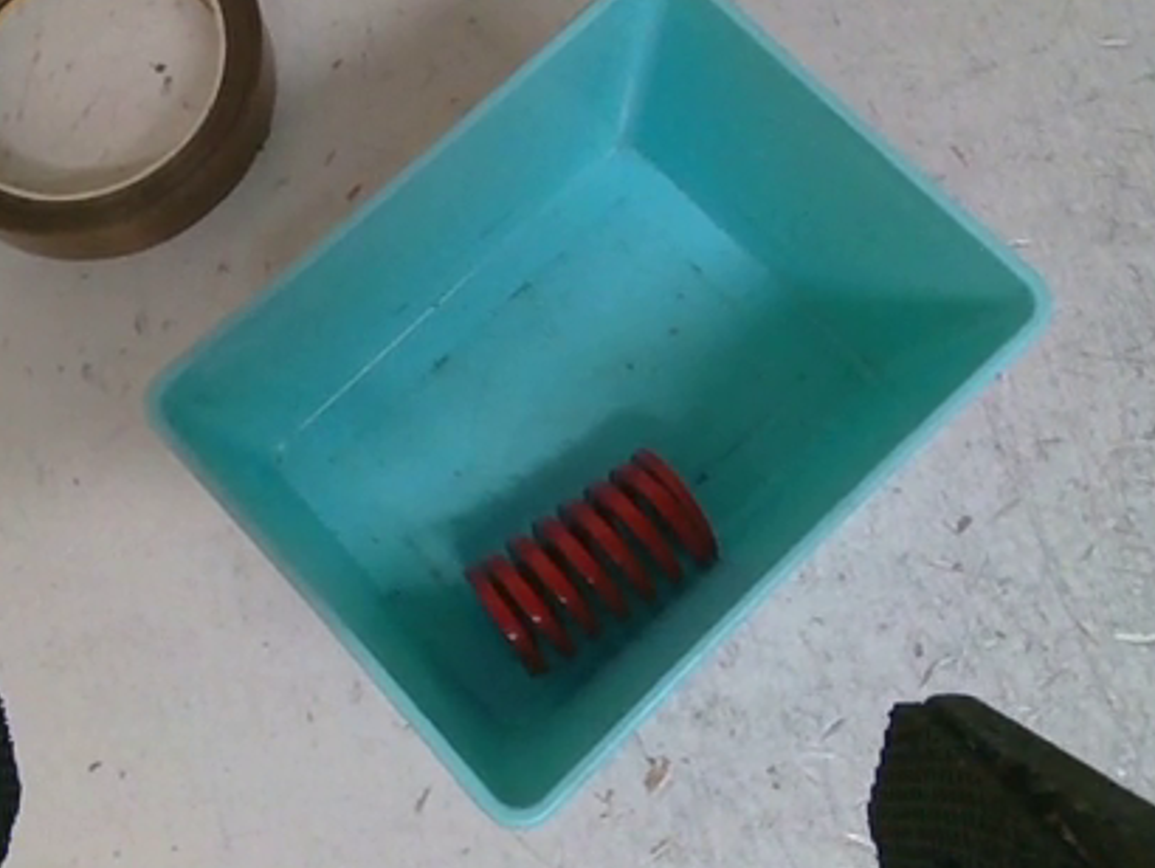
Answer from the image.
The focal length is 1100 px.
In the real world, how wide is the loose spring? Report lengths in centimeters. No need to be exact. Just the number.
3
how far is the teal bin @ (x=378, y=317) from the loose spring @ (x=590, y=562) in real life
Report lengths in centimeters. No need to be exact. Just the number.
8
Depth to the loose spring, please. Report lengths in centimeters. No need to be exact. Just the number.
24
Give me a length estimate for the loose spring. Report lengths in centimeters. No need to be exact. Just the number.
5
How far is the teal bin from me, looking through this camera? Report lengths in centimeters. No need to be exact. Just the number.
26
